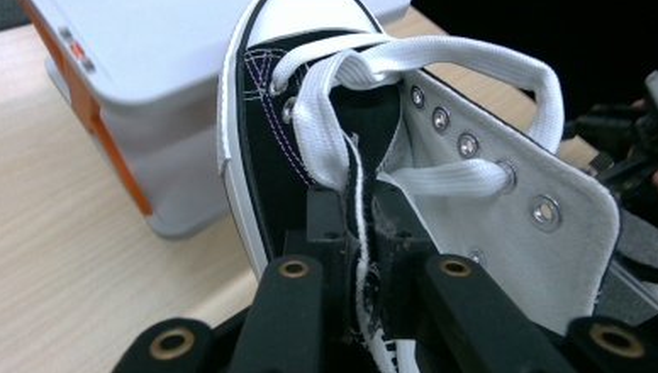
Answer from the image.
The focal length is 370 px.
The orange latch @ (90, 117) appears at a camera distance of 279mm.
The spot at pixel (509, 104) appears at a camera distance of 545mm.
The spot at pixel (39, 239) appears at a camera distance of 294mm.
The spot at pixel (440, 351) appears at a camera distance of 67mm.
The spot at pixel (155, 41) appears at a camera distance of 218mm.
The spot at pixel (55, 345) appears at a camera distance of 260mm.
